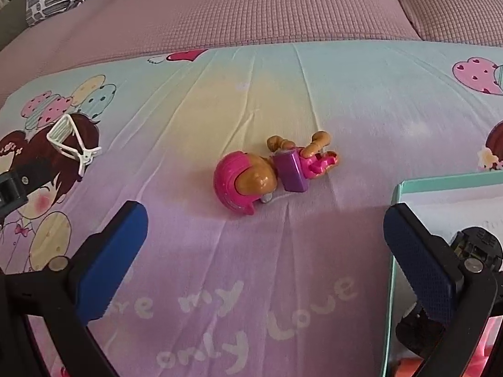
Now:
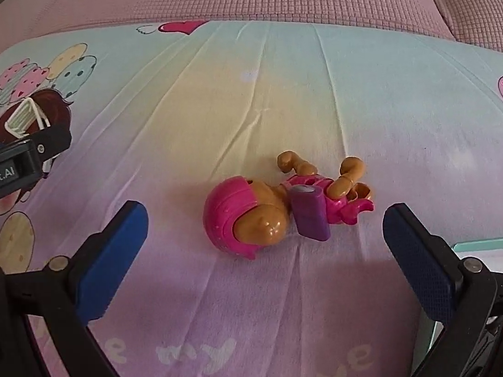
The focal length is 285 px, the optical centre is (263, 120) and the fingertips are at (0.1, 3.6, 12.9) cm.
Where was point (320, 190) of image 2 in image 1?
[295, 151]
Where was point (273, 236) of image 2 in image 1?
[264, 187]
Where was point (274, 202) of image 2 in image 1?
[263, 164]
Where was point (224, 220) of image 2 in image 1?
[228, 178]
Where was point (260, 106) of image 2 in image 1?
[253, 107]
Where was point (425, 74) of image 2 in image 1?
[385, 69]
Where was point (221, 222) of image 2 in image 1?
[226, 180]
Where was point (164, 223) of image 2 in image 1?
[184, 199]
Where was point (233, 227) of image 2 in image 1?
[234, 182]
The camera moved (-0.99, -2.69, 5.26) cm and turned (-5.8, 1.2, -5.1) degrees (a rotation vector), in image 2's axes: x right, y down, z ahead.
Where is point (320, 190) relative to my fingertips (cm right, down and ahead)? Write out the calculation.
Match in image 1: (295, 151)
Lens distortion: small
Corrected for the turn = (295, 151) rotated by (5.8, -1.2, 5.1) degrees = (287, 124)
Parallax in y = 124 - 190 = -66 px
Pixels from centre = 124 - 120 = 4 px
Depth = (focal length * move down - pixels from centre * move ahead) / parallax = (285 * (-2.69) - 4 * 5.26) / (-66) = (-766.65 - 21.04) / (-66) = -787.69 / (-66) = 11.9 cm
Right of the camera = (x - centre x) * depth / focal length = (320 - 263) * 11.9 / 285 = 2.4 cm
Down from the camera = (y - centre y) * depth / focal length = (190 - 120) * 11.9 / 285 = 2.9 cm
From the fingertips = (right, down, depth) - fingertips = (2.4, 2.9, 11.9) - (0.1, 3.6, 12.9) = (2.3, -0.7, -1.0) cm
Is that point where the fingertips would close? maybe
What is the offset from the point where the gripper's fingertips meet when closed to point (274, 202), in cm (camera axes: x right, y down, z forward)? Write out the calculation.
Match in image 1: (263, 164)
Lens distortion: small
Corrected for the turn = (263, 164) rotated by (5.8, -1.2, 5.1) degrees = (254, 134)
Parallax in y = 134 - 202 = -68 px
Pixels from centre = 134 - 120 = 14 px
Depth = (focal length * move down - pixels from centre * move ahead) / parallax = (285 * (-2.69) - 14 * 5.26) / (-68) = (-766.65 - 73.64) / (-68) = -840.29 / (-68) = 12.4 cm
Right of the camera = (x - centre x) * depth / focal length = (274 - 263) * 12.4 / 285 = 0.5 cm
Down from the camera = (y - centre y) * depth / focal length = (202 - 120) * 12.4 / 285 = 3.6 cm
From the fingertips = (right, down, depth) - fingertips = (0.5, 3.6, 12.4) - (0.1, 3.6, 12.9) = (0.4, 0.0, -0.5) cm
Is that point where the fingertips would close? yes
